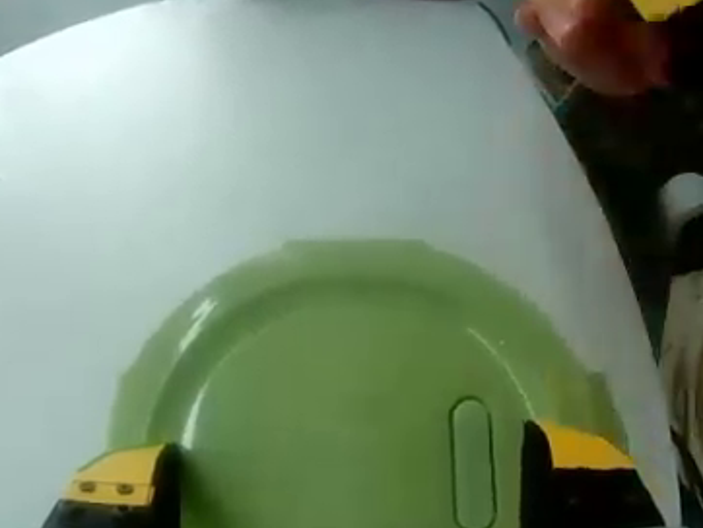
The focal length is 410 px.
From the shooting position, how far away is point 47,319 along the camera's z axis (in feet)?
0.710

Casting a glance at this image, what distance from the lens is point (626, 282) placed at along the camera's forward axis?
0.223 m

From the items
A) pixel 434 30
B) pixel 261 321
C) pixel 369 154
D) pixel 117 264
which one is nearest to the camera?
pixel 261 321

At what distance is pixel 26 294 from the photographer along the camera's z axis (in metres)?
0.228

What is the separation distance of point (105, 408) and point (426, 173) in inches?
9.83

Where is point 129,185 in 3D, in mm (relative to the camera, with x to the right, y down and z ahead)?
(-171, -62, 280)

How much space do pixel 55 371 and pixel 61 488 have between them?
0.072 meters

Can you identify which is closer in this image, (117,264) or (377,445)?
(377,445)

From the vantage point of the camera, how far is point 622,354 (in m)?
0.196

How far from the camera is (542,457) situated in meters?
0.093

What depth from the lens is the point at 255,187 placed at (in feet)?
0.890

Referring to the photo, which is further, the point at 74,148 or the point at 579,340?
the point at 74,148

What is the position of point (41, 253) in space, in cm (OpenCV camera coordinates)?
(-23.6, -1.1, 24.8)

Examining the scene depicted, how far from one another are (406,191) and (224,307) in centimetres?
16.4

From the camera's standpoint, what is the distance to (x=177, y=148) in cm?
30.1

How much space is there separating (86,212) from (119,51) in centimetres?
32.2

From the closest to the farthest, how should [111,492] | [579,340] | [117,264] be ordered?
[111,492], [579,340], [117,264]

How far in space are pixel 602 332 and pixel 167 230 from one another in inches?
11.00

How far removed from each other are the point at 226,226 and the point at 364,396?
0.168 meters

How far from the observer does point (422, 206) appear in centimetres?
25.8

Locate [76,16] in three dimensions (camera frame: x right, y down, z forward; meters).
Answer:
(-0.849, -0.779, 0.885)

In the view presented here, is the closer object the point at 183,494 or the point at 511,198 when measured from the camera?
the point at 183,494

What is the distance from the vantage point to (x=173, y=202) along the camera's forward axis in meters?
0.267
